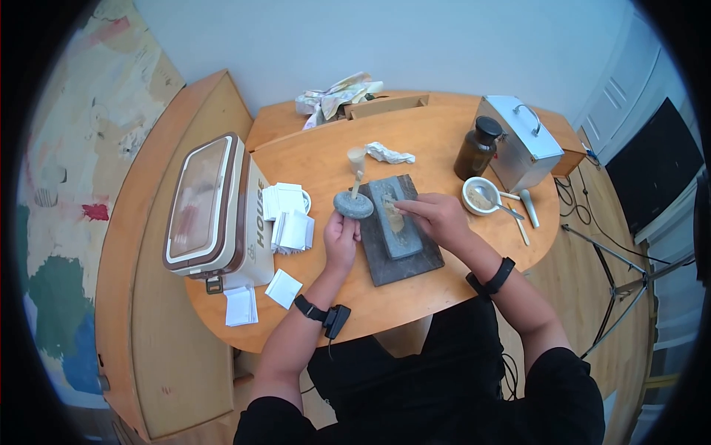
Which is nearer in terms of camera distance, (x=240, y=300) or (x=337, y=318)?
(x=337, y=318)

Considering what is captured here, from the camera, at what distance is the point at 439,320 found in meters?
0.58

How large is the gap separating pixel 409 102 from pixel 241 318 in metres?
0.86

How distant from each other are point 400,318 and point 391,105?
717 millimetres

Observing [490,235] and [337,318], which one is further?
[490,235]

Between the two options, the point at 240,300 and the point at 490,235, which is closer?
the point at 240,300

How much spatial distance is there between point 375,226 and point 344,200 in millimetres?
103

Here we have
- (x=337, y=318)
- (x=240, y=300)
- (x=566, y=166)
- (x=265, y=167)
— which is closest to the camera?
(x=337, y=318)

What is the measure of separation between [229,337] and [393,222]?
455 mm

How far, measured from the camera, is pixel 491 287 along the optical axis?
1.128 ft

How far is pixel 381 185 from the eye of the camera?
0.45 m

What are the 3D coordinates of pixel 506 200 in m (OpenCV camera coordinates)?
(0.373, -0.073, 0.511)

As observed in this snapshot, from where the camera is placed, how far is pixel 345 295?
45.6cm

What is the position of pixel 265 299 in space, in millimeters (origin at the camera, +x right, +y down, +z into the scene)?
(-222, 159, 454)

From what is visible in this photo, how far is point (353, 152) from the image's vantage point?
52.4cm

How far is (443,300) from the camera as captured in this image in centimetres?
43.3

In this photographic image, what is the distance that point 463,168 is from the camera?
50.7 cm

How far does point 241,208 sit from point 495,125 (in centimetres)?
52.5

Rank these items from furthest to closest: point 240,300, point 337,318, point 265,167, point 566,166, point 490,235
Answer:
point 566,166
point 265,167
point 490,235
point 240,300
point 337,318

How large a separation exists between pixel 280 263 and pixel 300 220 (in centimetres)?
11.0

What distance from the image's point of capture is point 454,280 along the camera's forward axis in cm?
44.8

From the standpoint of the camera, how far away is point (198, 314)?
44.5cm

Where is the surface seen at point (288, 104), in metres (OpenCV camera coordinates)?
(-0.414, -0.670, 1.053)
